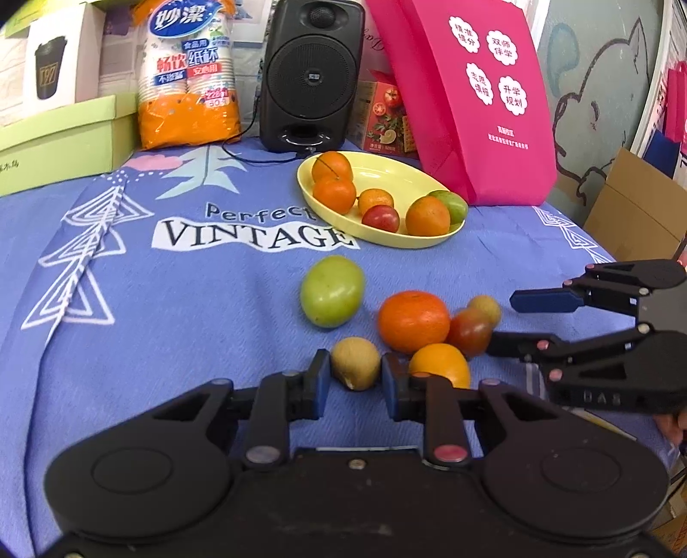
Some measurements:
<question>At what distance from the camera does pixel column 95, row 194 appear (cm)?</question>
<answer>The depth is 25.0 centimeters.</answer>
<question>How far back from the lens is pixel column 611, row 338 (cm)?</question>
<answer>13.9 centimeters from the camera.</answer>
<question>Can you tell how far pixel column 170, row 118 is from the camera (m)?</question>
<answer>I'd estimate 0.346 meters.</answer>
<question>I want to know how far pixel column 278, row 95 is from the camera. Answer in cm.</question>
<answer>The camera is 37.0 centimeters from pixel column 278, row 95.</answer>
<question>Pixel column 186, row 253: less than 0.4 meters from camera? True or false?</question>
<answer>True</answer>
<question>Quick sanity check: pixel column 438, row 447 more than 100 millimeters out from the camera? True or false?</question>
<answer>False</answer>
